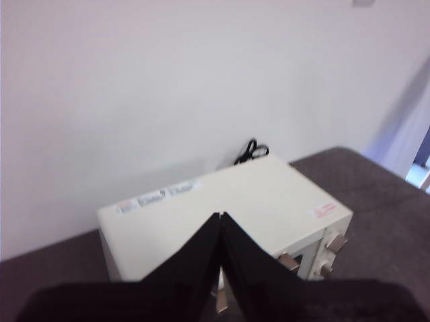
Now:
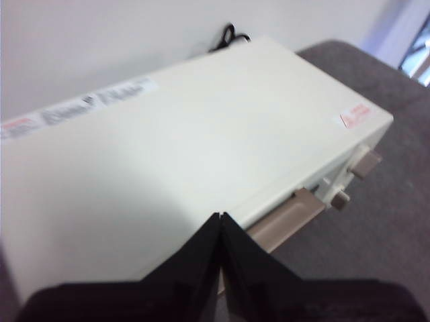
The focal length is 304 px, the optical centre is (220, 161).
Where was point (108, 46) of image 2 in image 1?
[171, 155]
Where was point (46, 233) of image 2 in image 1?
[141, 264]
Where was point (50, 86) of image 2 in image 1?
[131, 179]
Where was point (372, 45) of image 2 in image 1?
[379, 150]
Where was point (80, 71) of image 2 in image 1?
[151, 170]
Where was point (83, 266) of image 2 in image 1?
hidden
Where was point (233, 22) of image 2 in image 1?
[256, 137]
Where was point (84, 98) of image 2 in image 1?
[160, 191]
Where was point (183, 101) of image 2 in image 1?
[217, 195]
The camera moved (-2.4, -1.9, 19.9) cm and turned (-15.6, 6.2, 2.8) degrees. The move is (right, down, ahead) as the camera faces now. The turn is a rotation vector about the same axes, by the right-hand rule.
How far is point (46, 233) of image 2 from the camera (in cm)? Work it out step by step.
In image 1: (141, 264)
Lens distortion: small
Corrected for the turn = (141, 264) rotated by (15.6, -6.2, -2.8) degrees = (113, 184)
Disparity in x = 113 - 46 = 67 px
Pixels from centre = 113 - 220 = -107 px
Depth = (focal length × move right - pixels from centre × move ahead) / disparity = (304 × (-2.4) - (-107) × 19.9) / 67 = (-729.6 - (-2129.3)) / 67 = 1399.7 / 67 = 20.9 cm
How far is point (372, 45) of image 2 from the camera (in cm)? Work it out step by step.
In image 1: (379, 150)
Lens distortion: small
Corrected for the turn = (379, 150) rotated by (15.6, -6.2, -2.8) degrees = (343, 60)
Disparity in x = 343 - 372 = -29 px
Pixels from centre = 343 - 220 = 123 px
Depth = (focal length × move right - pixels from centre × move ahead) / disparity = (304 × (-2.4) - 123 × 19.9) / (-29) = (-729.6 - 2447.7) / (-29) = -3177.3 / (-29) = 109.6 cm
